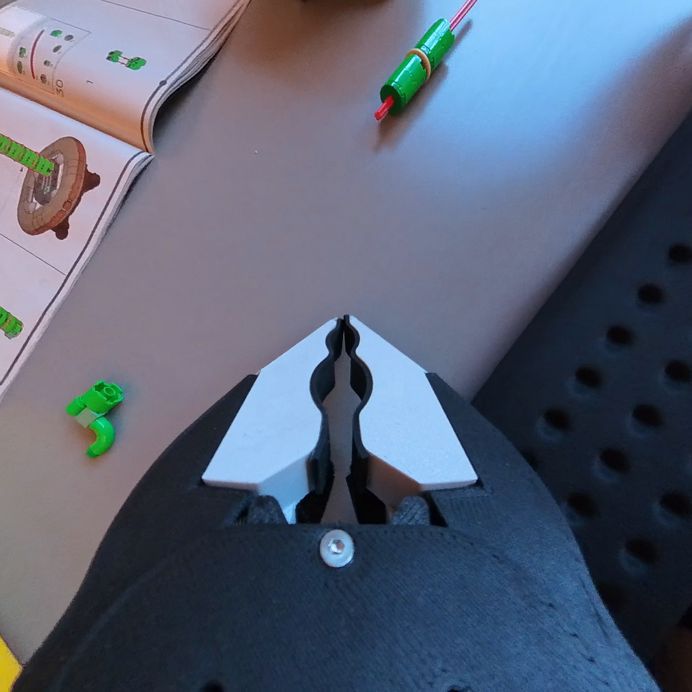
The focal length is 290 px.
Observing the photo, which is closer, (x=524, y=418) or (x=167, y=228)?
(x=524, y=418)

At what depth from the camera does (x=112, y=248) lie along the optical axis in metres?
0.191

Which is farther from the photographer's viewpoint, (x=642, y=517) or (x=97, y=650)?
(x=642, y=517)

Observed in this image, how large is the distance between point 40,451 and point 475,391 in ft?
0.838

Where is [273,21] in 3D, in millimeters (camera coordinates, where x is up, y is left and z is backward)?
(222, 50, -199)

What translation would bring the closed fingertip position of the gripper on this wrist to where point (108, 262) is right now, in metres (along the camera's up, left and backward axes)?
(0.040, 0.155, -0.038)

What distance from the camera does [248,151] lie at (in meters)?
0.186

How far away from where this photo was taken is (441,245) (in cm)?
15.8

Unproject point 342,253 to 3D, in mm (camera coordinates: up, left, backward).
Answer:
(53, 2, -166)

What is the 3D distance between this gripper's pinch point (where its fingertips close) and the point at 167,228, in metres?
0.135

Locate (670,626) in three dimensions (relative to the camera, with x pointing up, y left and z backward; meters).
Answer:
(-0.100, -0.115, -0.103)

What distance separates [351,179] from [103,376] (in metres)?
0.192

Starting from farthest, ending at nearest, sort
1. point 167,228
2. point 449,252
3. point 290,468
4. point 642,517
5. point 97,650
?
point 167,228, point 449,252, point 642,517, point 290,468, point 97,650

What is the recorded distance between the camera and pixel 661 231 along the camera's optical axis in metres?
0.123

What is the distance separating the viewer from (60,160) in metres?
0.204

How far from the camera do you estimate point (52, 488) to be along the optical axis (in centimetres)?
17.2

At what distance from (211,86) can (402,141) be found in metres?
0.141

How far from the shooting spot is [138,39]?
205 millimetres

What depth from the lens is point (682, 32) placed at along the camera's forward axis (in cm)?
15.4

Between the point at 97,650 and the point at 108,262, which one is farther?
the point at 108,262

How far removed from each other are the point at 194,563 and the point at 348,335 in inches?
3.62

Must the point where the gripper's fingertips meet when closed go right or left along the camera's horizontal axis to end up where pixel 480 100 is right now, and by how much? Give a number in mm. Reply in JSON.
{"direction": "right", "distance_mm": 78}

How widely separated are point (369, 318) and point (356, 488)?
0.087 meters

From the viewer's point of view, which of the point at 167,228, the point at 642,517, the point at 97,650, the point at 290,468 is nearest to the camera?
the point at 97,650

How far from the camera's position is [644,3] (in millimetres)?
160

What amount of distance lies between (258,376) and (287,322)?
74 millimetres

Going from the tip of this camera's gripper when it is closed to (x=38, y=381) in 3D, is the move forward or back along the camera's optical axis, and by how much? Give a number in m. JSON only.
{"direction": "forward", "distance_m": 0.032}
